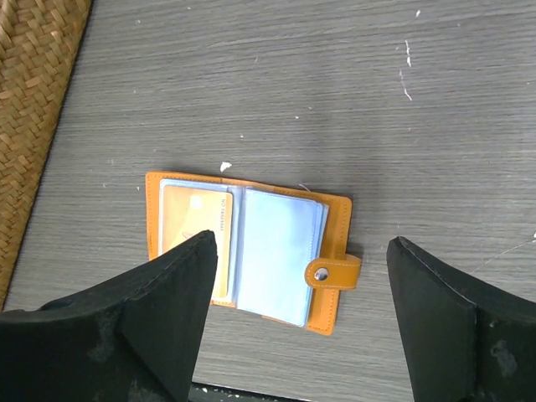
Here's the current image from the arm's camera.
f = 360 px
- Robot, how far forward along the approach axis is the orange card holder at x=339, y=264 from your fingertips? Round it.
- 4cm
- Which way, and how far, should the hand shift sideways to be centered on the gold card at x=196, y=208? Round it.
- left 8cm
- How far does the TCP still need to travel forward to reach the level of the gold card at x=196, y=208? Round it.
- 9cm
- Determine whether the woven tray at x=17, y=37 is within 30cm of the end-effector fingertips. Reply YES or NO.
- YES
- What left-right shift would put the TCP in line with the orange card holder at x=339, y=264? Round it.
- right 2cm
